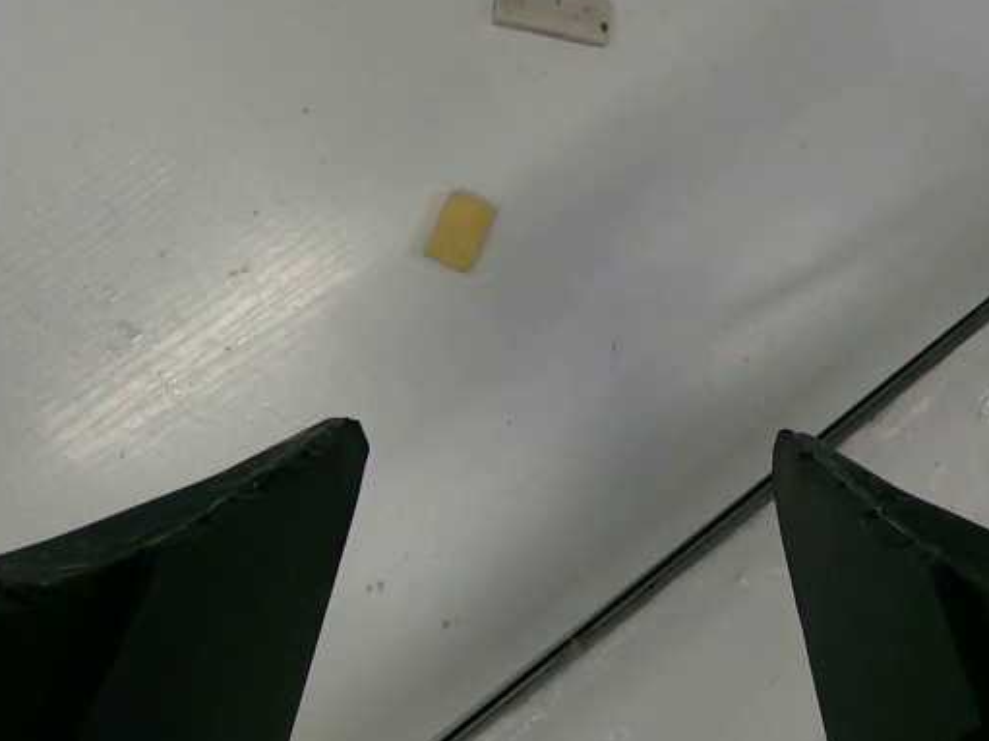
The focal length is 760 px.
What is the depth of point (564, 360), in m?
0.38
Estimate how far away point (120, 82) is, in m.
0.32
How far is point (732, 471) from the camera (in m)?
0.41
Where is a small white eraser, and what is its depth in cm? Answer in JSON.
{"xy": [531, 6], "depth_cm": 34.8}
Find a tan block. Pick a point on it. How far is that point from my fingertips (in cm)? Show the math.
Where the fingertips would meet: pixel (563, 442), depth ≈ 14.9 cm
Tan block: pixel (459, 235), depth ≈ 34.8 cm
Forward = object depth − fingertip depth = 34.8 − 14.9 = 19.9 cm
Right of the fingertips ≈ -5.5 cm
Down from the fingertips ≈ -7.2 cm
Distance = √(forward² + right² + down²) = √(19.9² + (-5.5)² + (-7.2)²) = 21.9 cm
